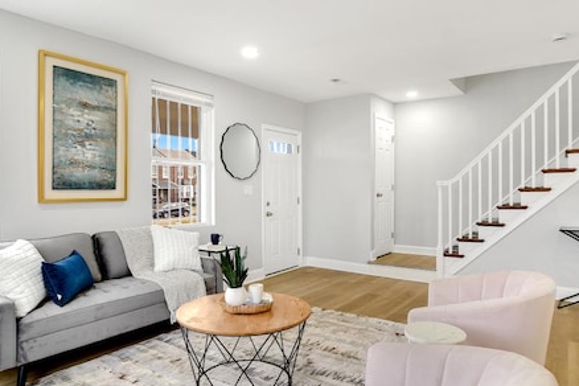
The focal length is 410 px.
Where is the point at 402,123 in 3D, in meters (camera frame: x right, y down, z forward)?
(1.90, -1.17, 6.74)

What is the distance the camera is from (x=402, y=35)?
3649mm

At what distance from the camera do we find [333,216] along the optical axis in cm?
618

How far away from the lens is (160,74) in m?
4.33

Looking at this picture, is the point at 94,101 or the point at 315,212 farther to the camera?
the point at 315,212

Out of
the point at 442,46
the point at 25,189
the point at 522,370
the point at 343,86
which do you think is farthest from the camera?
the point at 343,86

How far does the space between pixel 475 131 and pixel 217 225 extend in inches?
161

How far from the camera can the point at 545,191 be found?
4.44 metres

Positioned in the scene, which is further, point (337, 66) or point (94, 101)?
point (337, 66)

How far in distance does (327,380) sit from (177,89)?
336cm

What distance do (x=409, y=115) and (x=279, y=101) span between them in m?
2.25

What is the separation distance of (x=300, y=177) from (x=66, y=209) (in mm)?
3562

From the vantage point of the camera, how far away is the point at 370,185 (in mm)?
5867

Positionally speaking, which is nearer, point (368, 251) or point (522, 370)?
point (522, 370)

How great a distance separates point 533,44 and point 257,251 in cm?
396

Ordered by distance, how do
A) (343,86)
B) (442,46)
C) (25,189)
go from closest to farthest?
(25,189)
(442,46)
(343,86)

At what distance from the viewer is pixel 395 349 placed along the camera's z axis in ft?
5.19

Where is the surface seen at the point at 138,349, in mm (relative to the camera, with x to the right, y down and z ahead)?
(-1176, 1219, 3226)

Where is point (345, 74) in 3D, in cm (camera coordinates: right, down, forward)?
(69, -144, 491)

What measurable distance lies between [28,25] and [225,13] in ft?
5.26

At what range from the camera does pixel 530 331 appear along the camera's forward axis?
6.61 ft

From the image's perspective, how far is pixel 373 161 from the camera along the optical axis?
234 inches

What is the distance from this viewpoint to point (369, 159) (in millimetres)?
5862
